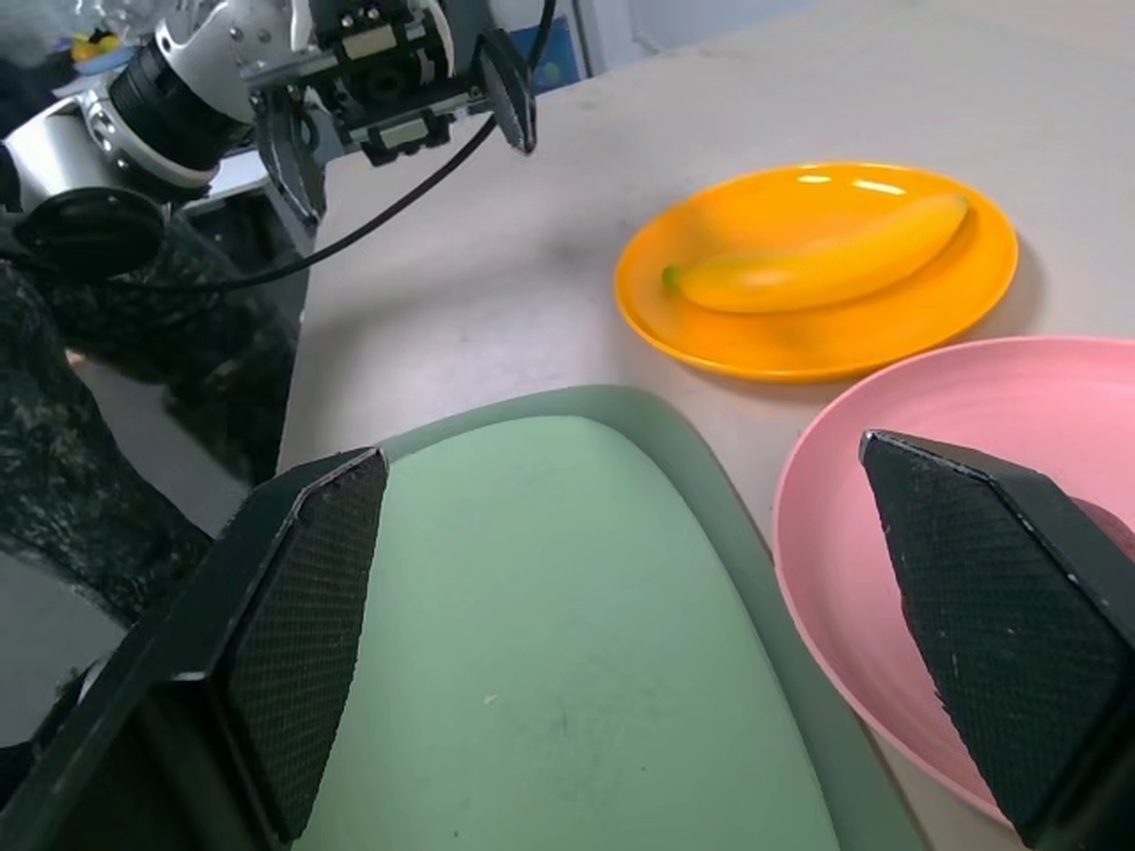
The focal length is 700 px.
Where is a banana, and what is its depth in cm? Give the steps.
Pixel: (889, 249)
Edge pixels: (693, 301), (958, 229)
Size in the image = sqrt((958 - 693)^2 + (301 - 229)^2) = 275 px
True size ≈ 13.2 cm
Depth = focal length * true size / size in the image = 700 * 13.2 / 275 = 33.6 cm
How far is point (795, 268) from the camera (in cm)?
34.5
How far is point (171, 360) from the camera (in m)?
0.688
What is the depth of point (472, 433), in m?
0.345
